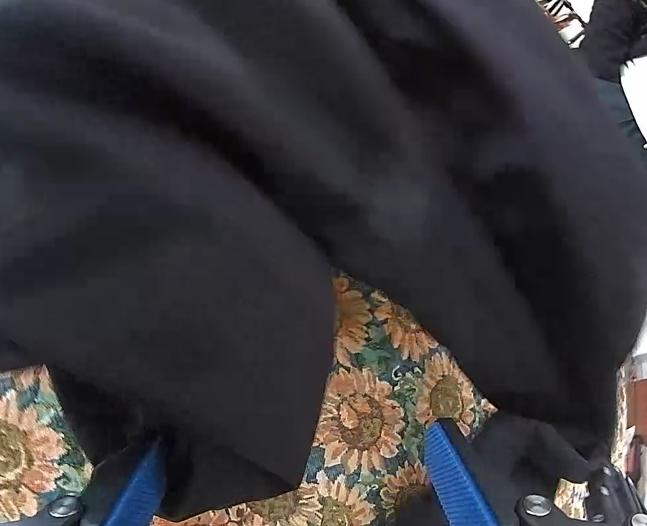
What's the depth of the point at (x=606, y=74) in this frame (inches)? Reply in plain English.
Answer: The point at (x=606, y=74) lies at roughly 25.4 in from the camera.
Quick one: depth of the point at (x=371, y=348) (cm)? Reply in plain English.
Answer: Along the camera's viewing axis, the point at (x=371, y=348) is 32.6 cm out.
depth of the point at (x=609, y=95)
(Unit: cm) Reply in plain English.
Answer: The camera sees the point at (x=609, y=95) at a depth of 64.4 cm.
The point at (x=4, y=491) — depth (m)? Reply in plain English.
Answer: The point at (x=4, y=491) lies at roughly 0.144 m from the camera.
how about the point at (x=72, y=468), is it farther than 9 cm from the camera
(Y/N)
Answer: Y.
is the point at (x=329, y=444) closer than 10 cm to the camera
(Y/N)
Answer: N.
